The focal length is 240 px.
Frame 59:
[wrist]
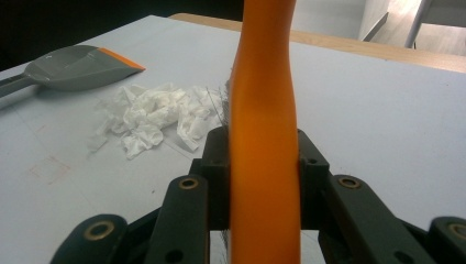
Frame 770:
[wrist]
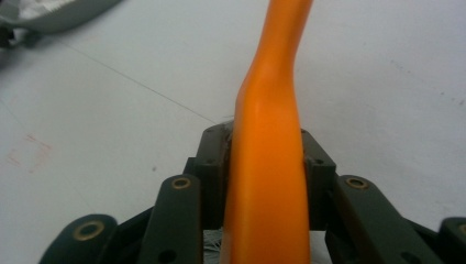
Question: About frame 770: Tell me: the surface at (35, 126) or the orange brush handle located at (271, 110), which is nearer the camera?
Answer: orange brush handle located at (271, 110)

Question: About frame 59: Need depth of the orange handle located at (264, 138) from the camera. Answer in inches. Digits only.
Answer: 3.1

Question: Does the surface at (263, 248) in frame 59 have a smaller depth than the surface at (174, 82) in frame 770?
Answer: Yes.

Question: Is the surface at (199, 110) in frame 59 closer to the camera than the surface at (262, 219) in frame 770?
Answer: No.

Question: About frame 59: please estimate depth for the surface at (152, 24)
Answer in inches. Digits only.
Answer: 23.1

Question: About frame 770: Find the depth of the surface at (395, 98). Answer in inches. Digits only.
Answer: 5.3

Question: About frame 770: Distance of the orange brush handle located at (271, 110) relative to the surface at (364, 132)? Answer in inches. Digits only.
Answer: 2.8

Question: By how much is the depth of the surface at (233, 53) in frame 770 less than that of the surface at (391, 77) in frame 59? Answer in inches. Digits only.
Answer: 5.0

